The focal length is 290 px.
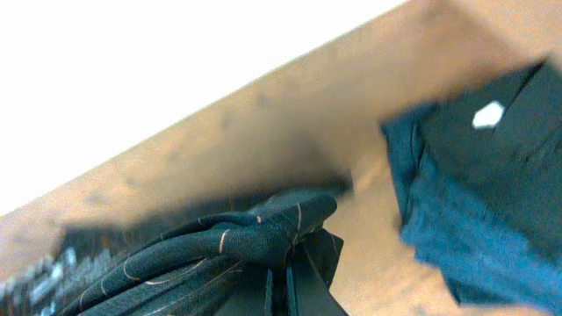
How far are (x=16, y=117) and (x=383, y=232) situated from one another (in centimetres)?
66.3

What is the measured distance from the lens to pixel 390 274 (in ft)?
1.365

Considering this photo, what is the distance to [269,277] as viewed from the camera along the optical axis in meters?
0.070

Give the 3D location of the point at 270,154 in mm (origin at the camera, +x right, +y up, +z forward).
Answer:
(-16, 4, 556)

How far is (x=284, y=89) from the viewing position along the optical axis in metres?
0.615

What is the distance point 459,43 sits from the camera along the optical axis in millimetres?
550

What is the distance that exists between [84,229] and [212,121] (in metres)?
0.349

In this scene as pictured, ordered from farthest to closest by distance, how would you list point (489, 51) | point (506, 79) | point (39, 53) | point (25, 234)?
point (25, 234) → point (489, 51) → point (39, 53) → point (506, 79)

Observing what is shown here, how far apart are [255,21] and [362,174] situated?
344 millimetres

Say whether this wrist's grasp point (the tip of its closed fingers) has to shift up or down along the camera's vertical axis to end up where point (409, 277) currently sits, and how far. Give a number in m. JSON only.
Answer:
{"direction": "down", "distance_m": 0.140}

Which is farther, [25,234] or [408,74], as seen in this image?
[25,234]

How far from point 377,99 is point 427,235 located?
267 millimetres

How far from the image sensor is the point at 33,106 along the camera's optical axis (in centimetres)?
50.2

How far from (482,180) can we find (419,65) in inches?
10.75

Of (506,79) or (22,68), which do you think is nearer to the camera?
(506,79)

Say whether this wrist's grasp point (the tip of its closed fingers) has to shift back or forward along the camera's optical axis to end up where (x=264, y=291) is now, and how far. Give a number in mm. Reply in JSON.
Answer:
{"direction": "back", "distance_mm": 30}

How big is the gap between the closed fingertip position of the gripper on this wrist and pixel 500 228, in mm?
388

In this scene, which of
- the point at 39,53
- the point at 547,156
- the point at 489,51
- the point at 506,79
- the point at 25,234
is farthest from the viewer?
the point at 25,234

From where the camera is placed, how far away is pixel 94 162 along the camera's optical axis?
664 mm

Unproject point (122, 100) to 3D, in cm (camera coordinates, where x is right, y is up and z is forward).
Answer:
(-30.8, 11.1, 55.9)

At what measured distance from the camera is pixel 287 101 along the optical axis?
0.600 metres

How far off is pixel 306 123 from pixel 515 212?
0.349 metres

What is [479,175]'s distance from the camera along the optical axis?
38.0 cm

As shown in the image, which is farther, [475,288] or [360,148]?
[360,148]

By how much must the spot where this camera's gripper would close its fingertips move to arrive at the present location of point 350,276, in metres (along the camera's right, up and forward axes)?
(0.109, -0.146, 0.333)

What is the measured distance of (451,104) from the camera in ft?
1.374

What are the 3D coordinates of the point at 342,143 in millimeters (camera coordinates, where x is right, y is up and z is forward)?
(117, 25, 526)
